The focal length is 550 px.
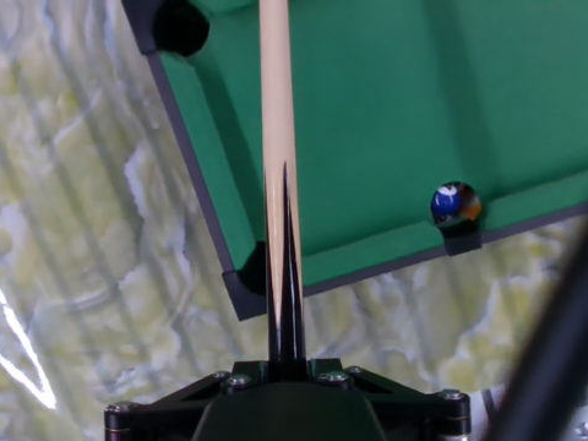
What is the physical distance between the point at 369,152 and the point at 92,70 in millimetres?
226

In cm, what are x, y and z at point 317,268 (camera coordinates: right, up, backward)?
(1.7, -3.5, -39.8)

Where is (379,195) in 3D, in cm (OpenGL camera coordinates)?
(6.2, 1.8, -40.1)

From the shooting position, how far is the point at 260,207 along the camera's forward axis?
1.317 feet

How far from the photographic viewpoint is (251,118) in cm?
38.8

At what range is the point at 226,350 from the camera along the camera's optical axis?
0.490 meters

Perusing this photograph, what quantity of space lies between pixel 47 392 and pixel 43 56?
0.958 ft

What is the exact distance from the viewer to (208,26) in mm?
379

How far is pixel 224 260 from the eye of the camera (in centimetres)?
39.6

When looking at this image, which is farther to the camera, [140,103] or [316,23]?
[140,103]

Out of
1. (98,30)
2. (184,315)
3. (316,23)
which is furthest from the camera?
(184,315)

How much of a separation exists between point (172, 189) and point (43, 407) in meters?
0.238

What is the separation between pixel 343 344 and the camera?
1.598 feet

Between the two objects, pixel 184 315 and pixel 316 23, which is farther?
pixel 184 315

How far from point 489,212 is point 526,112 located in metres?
0.074

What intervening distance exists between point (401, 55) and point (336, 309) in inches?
8.55

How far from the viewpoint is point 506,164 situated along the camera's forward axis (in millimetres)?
395

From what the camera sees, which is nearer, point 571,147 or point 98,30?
point 571,147

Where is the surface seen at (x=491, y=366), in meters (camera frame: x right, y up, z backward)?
(0.175, -0.130, -0.490)

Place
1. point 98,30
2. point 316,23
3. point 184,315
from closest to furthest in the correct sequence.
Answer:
point 316,23 < point 98,30 < point 184,315

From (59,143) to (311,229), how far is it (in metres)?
0.218

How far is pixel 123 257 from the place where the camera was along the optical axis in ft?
1.544

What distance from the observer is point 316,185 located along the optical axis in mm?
399
